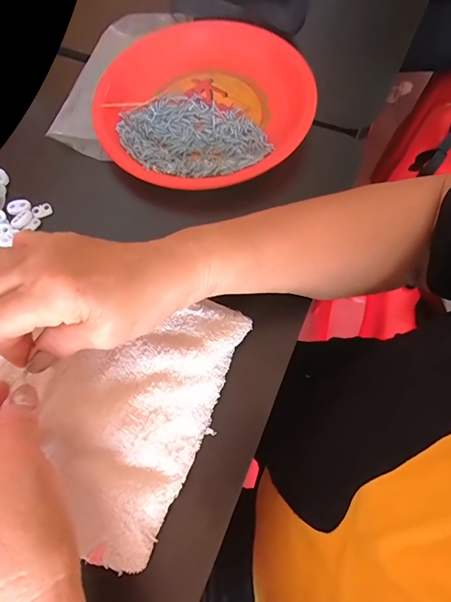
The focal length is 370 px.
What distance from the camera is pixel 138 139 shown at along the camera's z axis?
37.6 centimetres

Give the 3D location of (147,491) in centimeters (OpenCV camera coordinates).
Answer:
(-5.0, 12.2, 23.5)

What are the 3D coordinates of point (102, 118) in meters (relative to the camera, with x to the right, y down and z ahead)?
(-0.129, -0.190, 0.380)

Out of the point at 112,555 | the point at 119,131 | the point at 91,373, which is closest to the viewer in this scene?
the point at 112,555

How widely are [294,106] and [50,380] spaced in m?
0.341

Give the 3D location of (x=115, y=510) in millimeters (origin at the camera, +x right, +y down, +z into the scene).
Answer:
(-69, 132, 231)

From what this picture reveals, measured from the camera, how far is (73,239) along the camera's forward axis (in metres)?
0.233

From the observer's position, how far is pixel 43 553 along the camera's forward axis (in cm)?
16.6

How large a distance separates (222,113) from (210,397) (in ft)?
0.988

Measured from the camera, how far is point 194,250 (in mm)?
238

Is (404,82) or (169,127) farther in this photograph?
(404,82)

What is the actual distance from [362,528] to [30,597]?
16.6 centimetres

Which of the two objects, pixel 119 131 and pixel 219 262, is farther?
pixel 119 131

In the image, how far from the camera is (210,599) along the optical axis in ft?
1.257

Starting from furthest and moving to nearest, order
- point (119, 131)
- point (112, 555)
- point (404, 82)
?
point (404, 82), point (119, 131), point (112, 555)

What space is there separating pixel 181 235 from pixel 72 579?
0.198m

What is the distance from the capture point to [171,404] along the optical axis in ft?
0.847

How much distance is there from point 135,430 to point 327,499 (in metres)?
0.146

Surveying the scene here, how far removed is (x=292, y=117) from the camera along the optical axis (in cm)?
36.6

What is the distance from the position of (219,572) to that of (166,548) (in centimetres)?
19.4

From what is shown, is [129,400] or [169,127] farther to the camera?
[169,127]

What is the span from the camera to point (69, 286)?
195 mm

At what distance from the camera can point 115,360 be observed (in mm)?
281
